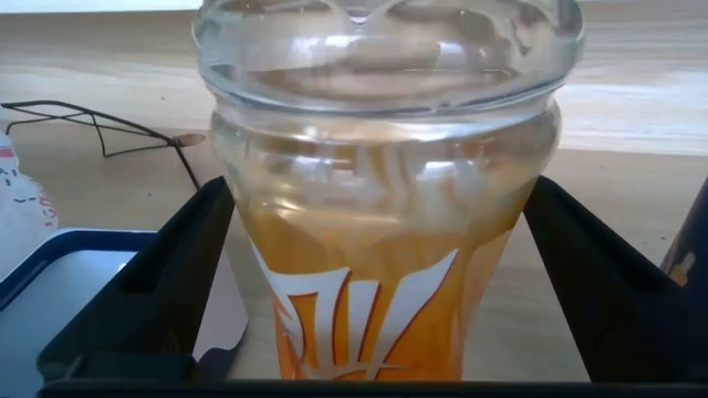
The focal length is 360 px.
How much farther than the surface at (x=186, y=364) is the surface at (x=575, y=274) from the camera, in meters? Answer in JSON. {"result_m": 0.030}
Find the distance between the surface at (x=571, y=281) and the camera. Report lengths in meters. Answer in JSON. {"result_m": 0.092}
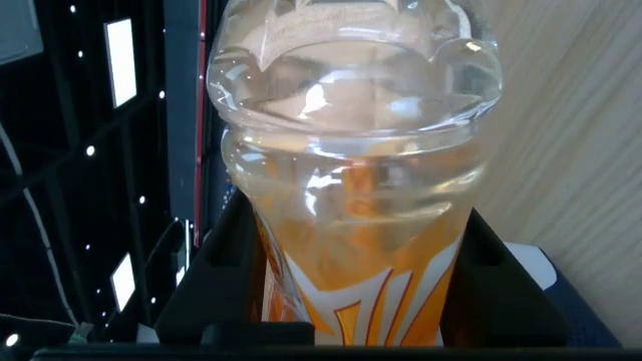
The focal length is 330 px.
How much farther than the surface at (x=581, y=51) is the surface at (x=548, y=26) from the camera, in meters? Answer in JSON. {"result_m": 0.035}
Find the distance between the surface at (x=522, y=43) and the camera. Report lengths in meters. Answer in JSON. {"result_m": 0.258}
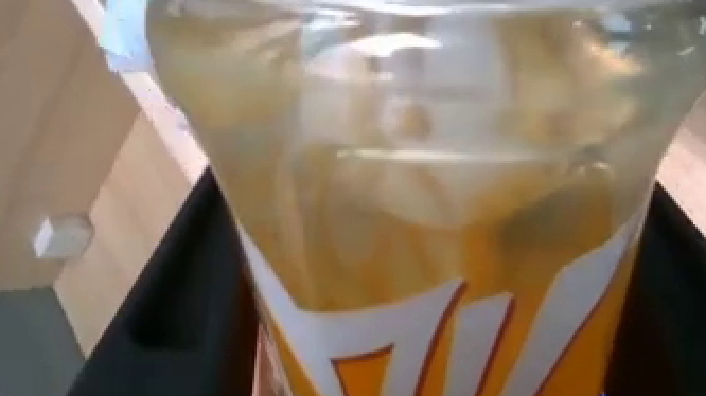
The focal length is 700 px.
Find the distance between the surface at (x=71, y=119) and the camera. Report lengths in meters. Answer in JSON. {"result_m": 1.202}
